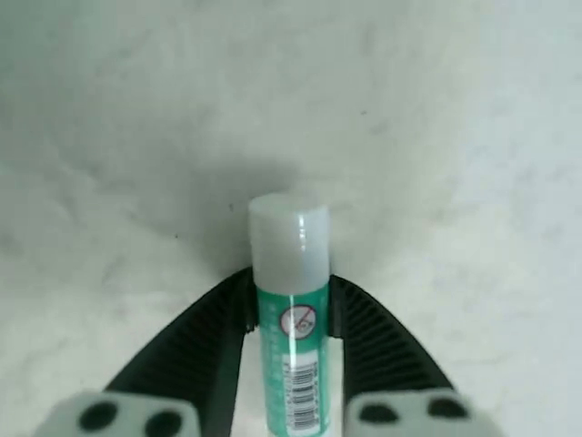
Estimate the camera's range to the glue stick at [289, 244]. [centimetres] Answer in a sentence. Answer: The camera sees the glue stick at [289, 244] at a depth of 11.1 cm.
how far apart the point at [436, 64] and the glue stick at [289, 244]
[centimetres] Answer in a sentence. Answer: The straight-line distance between the point at [436, 64] and the glue stick at [289, 244] is 6.9 cm.
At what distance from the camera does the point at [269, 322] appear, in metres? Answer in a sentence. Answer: From the viewpoint of this photo, the point at [269, 322] is 0.119 m away.
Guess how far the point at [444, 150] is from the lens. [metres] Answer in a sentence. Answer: The estimated depth of the point at [444, 150] from the camera is 0.129 m.
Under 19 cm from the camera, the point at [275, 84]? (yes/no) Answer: Yes.
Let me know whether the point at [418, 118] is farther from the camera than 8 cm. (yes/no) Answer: Yes.
